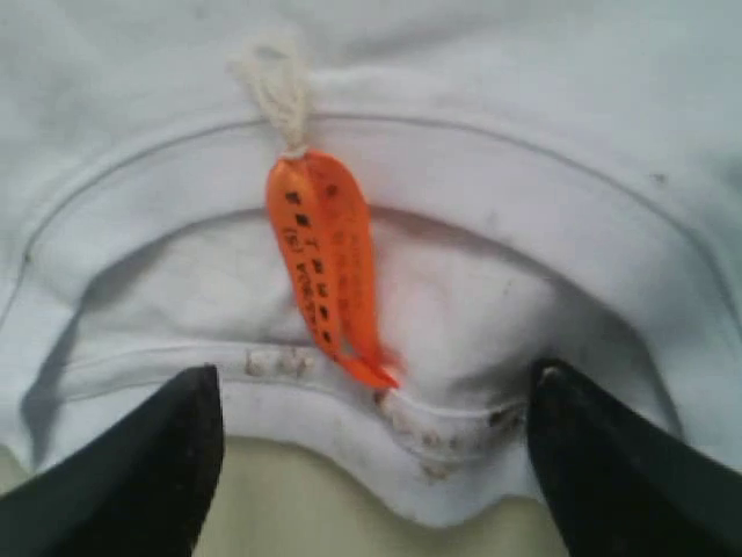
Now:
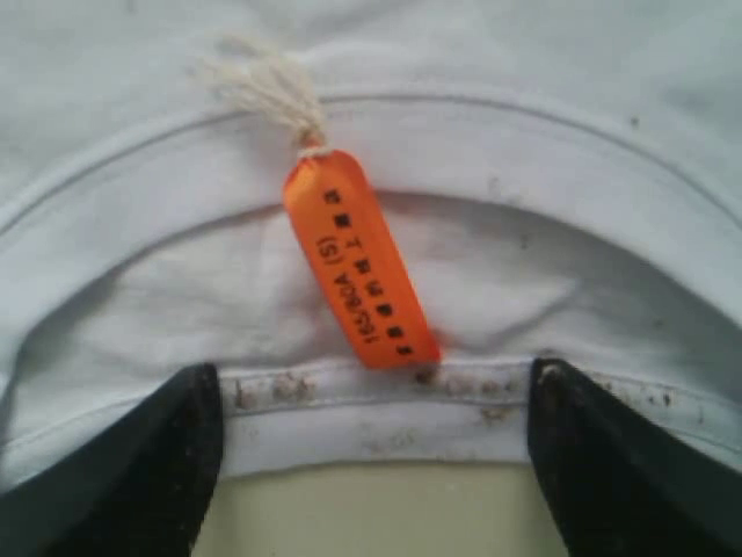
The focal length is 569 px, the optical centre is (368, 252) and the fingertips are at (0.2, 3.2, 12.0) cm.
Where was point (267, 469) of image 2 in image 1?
[269, 438]
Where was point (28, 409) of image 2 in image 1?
[86, 339]
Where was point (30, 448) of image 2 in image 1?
[83, 374]
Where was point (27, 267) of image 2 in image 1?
[98, 222]
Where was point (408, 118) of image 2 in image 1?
[417, 141]
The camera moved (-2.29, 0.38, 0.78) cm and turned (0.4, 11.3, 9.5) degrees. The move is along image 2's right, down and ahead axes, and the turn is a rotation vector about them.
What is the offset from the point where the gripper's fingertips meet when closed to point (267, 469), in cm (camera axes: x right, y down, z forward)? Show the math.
Match in image 1: (269, 438)
Lens distortion: small
With the camera's turn undone = (269, 438) rotated by (-0.4, -11.3, -9.5) degrees = (183, 476)
Shift in x = 183 − 267 = -84 px
Pixels from centre = 183 − 368 = -185 px
Depth = (focal length × move right − pixels from centre × move ahead) / shift = (569 × (-2.29) − (-185) × 0.78) / (-84) = (-1303.01 − (-144.3)) / (-84) = -1158.71 / (-84) = 13.8 cm
Right of the camera = (x − centre x) × depth / focal length = (267 − 368) × 13.8 / 569 = -2.4 cm
Down from the camera = (y − centre y) × depth / focal length = (469 − 252) × 13.8 / 569 = 5.3 cm
From the fingertips = (right, down, depth) − fingertips = (-2.4, 5.3, 13.8) − (0.2, 3.2, 12.0) = (-2.6, 2.1, 1.8) cm
Between the fingers? no
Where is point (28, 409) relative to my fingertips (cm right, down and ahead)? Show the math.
Match in image 1: (86, 339)
Lens distortion: small
With the camera's turn undone = (86, 339) rotated by (-0.4, -11.3, -9.5) degrees = (-49, 416)
Shift in x = -49 − 28 = -77 px
Pixels from centre = -49 − 368 = -417 px
Depth = (focal length × move right − pixels from centre × move ahead) / shift = (569 × (-2.29) − (-417) × 0.78) / (-77) = (-1303.01 − (-325.26)) / (-77) = -977.75 / (-77) = 12.7 cm
Right of the camera = (x − centre x) × depth / focal length = (28 − 368) × 12.7 / 569 = -7.6 cm
Down from the camera = (y − centre y) × depth / focal length = (409 − 252) × 12.7 / 569 = 3.5 cm
From the fingertips = (right, down, depth) − fingertips = (-7.6, 3.5, 12.7) − (0.2, 3.2, 12.0) = (-7.8, 0.3, 0.7) cm
Between the fingers? no
